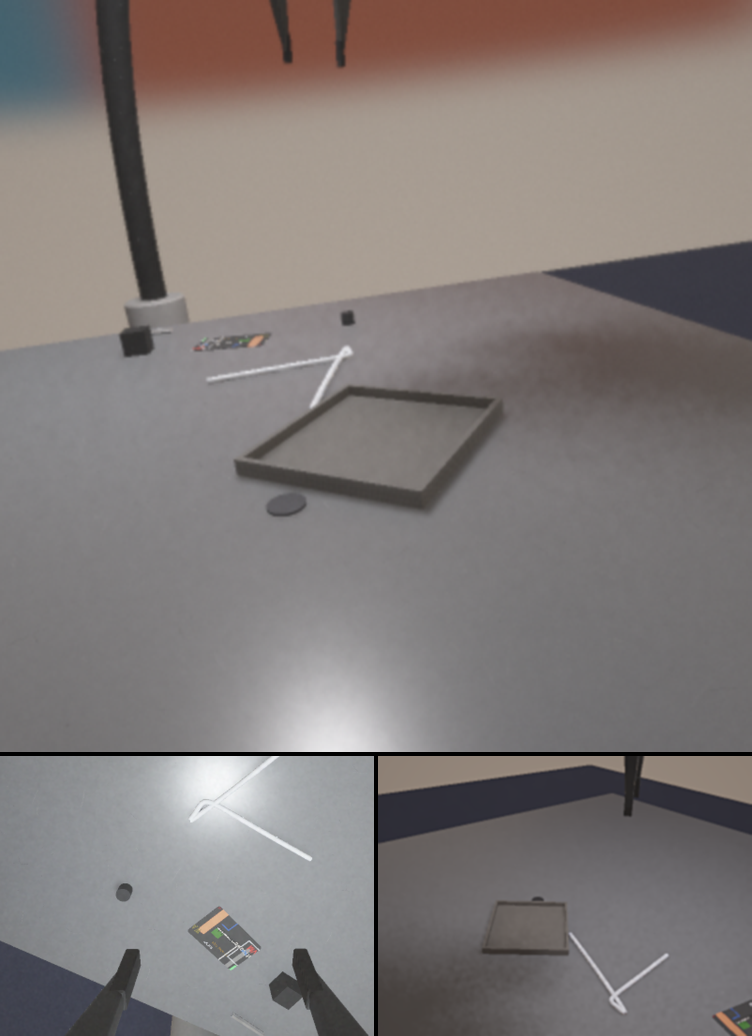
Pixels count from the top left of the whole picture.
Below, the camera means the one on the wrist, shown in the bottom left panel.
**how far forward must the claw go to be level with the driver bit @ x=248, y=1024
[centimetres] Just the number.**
27.8

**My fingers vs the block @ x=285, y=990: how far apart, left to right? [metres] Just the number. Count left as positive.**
-0.088

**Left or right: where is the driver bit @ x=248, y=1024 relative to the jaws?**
right

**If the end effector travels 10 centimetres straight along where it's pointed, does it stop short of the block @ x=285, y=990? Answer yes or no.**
Yes

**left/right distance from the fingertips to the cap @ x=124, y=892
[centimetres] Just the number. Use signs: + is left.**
10.6

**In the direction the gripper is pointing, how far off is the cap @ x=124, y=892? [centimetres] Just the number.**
25.3

